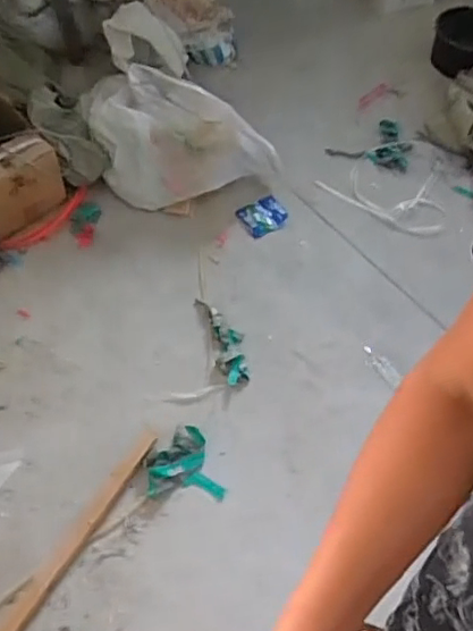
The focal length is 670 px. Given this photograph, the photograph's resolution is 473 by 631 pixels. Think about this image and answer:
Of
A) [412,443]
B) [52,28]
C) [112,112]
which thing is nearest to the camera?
[412,443]

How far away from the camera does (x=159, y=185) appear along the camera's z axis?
187.9 centimetres

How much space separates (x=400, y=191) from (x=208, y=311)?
2.233ft

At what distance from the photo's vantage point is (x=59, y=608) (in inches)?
53.36

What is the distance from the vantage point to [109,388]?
164.5 cm

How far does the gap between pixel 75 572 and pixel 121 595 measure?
4.28 inches

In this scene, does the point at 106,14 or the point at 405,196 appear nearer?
the point at 405,196

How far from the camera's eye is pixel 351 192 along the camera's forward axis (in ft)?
6.310

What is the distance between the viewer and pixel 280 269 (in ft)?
5.926

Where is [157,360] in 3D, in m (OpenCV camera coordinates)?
(-0.197, 0.110, 1.655)

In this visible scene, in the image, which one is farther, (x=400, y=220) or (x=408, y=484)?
(x=400, y=220)

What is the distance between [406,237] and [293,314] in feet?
1.329

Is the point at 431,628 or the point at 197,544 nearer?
the point at 431,628

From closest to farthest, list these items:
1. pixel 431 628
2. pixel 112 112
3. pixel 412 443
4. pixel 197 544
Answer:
pixel 412 443 < pixel 431 628 < pixel 197 544 < pixel 112 112

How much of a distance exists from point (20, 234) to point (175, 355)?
0.587m

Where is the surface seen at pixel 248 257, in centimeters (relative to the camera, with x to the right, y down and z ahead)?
(3.4, -16.2, 182.9)

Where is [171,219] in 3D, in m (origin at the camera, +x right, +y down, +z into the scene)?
(-0.184, -0.273, 1.884)

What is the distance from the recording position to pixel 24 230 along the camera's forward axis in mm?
1855

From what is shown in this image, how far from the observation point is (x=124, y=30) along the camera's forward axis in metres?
1.939

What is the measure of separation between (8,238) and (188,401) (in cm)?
71.5

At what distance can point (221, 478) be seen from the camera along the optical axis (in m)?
1.498

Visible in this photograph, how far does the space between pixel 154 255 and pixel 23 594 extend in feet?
2.915

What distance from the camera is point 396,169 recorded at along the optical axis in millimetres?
1955
